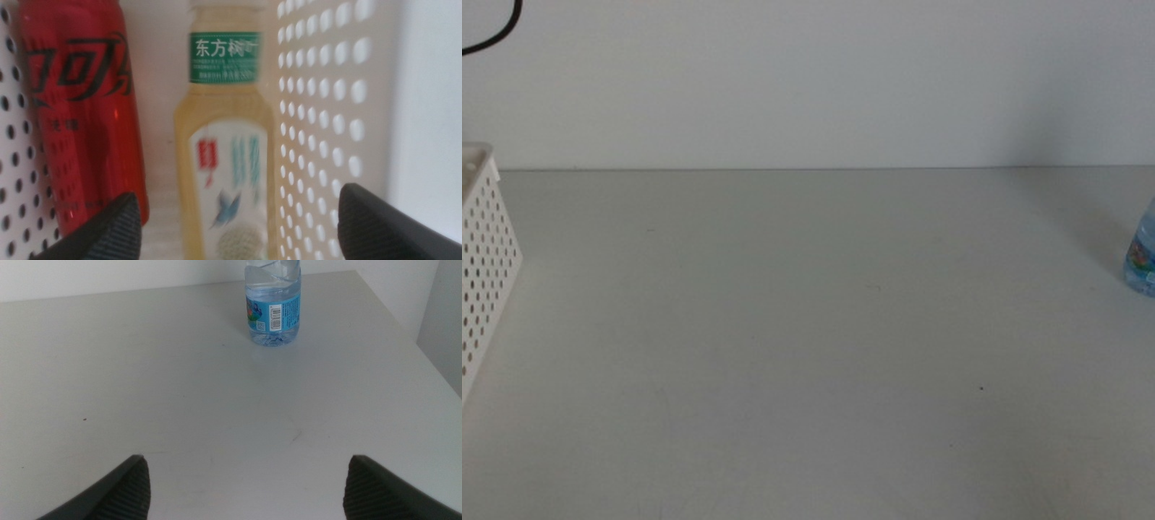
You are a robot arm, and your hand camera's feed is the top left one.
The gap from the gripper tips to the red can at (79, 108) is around 10.4 centimeters.
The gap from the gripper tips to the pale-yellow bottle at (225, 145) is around 5.8 centimeters.
